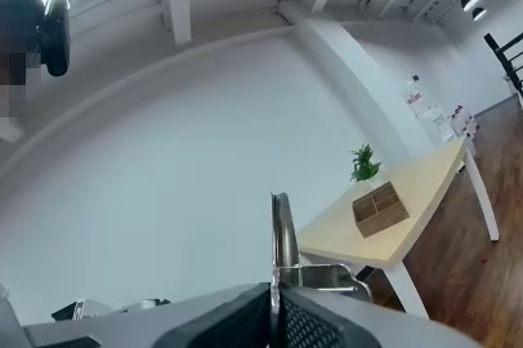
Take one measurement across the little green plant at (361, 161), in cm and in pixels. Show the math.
True size ~ 18.0 cm
Edge pixels: (355, 151), (370, 178)
Apparent size = sqrt((370 - 355)**2 + (178 - 151)**2) = 31 px
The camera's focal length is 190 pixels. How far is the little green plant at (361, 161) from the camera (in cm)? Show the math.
Depth = focal length * true size / apparent size = 190 * 18.0 / 31 = 110.3 cm
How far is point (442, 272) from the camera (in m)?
0.99
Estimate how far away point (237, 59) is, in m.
1.62
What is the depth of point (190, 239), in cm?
124.1
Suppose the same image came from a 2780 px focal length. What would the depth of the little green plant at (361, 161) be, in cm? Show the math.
Depth = focal length * true size / apparent size = 2780 * 18.0 / 31 = 1614.2 cm
